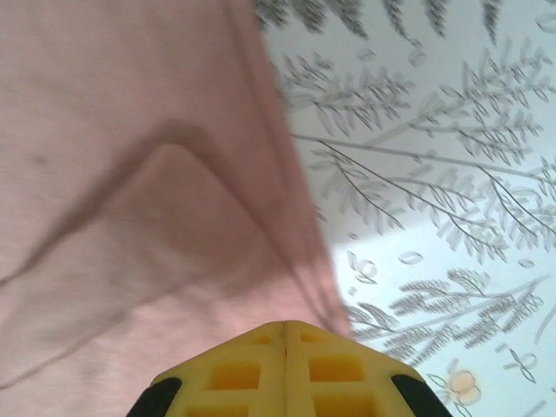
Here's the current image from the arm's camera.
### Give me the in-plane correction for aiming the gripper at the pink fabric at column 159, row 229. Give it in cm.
left by 4.1; up by 1.8

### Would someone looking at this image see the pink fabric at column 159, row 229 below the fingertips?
no

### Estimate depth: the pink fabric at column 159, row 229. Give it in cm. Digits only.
11.1

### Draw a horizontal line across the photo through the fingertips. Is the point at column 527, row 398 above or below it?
below

